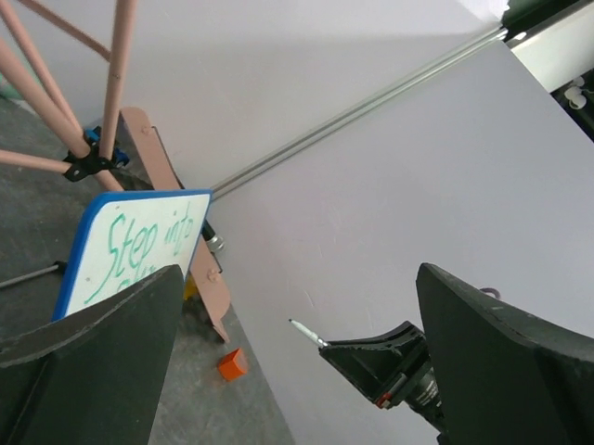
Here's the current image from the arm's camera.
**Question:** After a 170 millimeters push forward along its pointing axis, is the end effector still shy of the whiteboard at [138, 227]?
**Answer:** Nope.

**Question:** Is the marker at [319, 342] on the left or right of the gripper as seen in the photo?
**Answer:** Right.

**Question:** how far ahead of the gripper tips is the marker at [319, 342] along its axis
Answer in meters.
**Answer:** 0.118 meters.

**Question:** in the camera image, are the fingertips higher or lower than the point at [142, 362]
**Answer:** Higher.

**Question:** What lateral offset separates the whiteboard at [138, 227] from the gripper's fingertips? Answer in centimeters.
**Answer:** Left by 12.6 centimeters.

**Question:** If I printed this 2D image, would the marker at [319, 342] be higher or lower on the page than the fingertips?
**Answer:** Lower.

